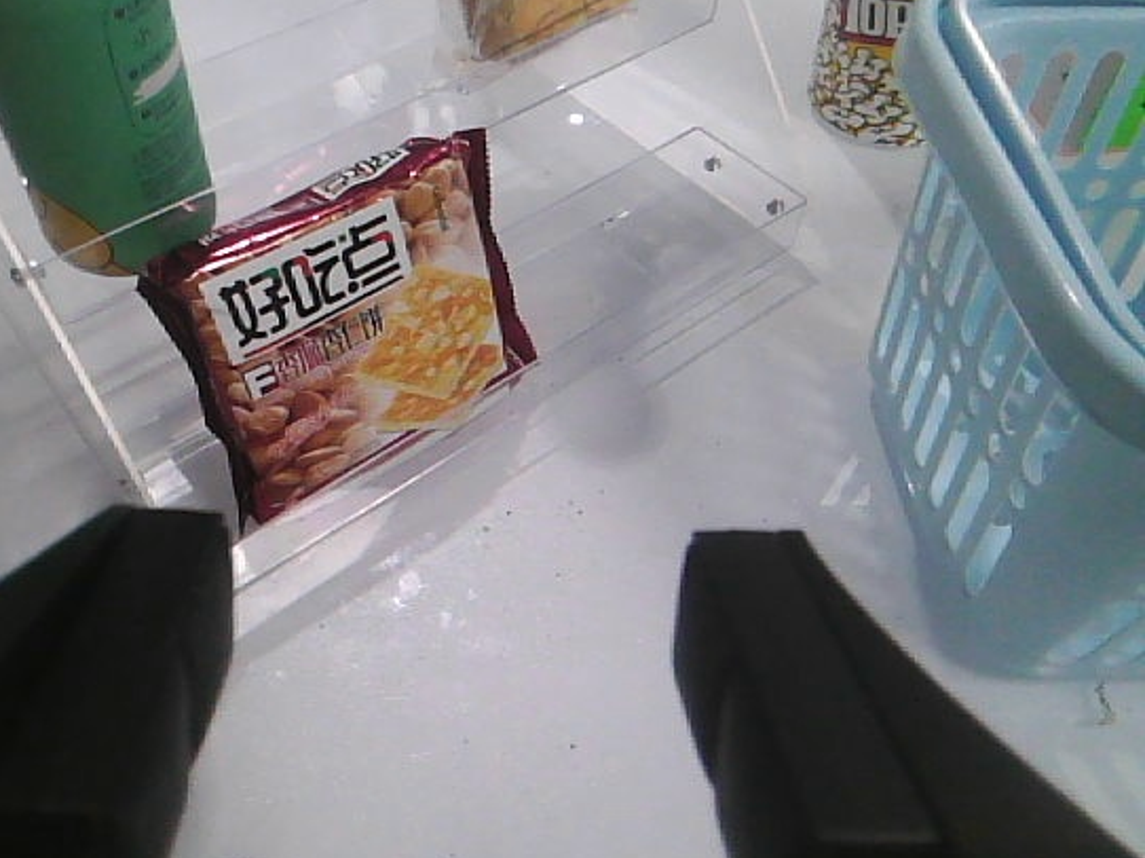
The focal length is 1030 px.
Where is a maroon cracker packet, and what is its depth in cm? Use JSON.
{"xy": [345, 324], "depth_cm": 39.4}
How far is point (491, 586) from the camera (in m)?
0.417
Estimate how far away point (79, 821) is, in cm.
7.1
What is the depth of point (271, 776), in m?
0.369
